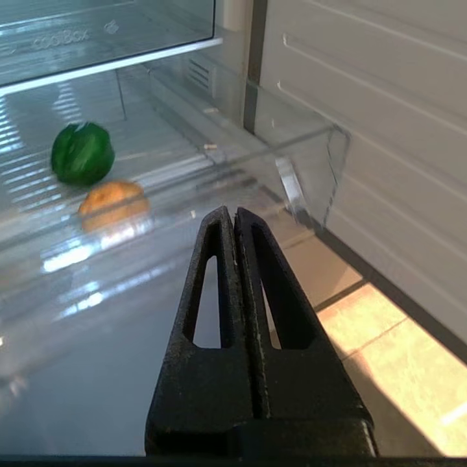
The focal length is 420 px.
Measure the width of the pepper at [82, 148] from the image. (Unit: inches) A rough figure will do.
3 in.
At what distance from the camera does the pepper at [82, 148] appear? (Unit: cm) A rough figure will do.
55 cm.
